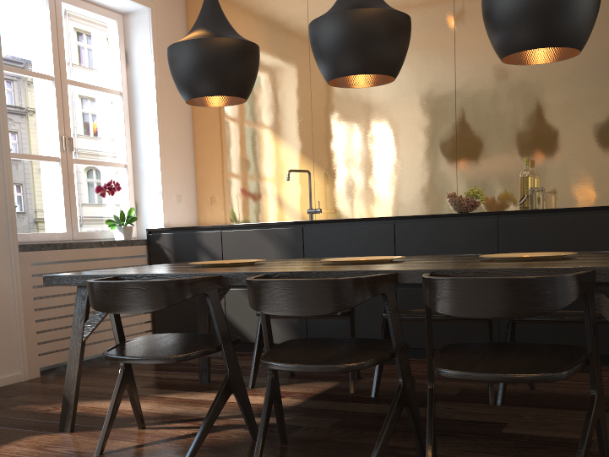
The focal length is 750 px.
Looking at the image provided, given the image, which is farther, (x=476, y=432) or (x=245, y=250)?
(x=245, y=250)

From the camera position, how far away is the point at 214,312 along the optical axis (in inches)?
108

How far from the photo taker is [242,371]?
4415 millimetres

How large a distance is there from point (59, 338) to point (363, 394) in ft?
6.88

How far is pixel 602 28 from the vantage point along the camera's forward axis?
4.79 meters

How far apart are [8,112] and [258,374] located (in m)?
56.8

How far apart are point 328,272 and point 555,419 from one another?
48.9 inches

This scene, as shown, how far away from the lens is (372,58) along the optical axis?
2.97 metres

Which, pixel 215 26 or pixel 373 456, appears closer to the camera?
pixel 373 456

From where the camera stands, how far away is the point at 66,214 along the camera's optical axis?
16.8 feet

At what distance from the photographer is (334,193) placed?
18.3ft

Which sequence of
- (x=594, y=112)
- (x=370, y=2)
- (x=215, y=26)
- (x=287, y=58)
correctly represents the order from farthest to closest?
(x=287, y=58), (x=594, y=112), (x=215, y=26), (x=370, y=2)

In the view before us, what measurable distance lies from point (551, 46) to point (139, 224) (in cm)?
380

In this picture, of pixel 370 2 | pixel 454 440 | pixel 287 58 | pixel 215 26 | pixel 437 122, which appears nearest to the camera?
pixel 454 440

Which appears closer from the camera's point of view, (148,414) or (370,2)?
(370,2)

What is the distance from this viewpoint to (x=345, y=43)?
9.71 feet

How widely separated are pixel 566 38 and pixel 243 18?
362cm

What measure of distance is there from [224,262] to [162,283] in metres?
0.99

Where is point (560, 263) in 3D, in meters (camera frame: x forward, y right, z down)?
(2.41, 0.82, 0.12)

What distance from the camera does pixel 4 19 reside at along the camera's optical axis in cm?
2150

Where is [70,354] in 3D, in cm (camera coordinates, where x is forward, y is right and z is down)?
(315, -101, 54)

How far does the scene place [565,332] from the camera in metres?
4.20

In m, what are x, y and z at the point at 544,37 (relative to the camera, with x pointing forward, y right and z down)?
(2.67, 0.82, -0.65)
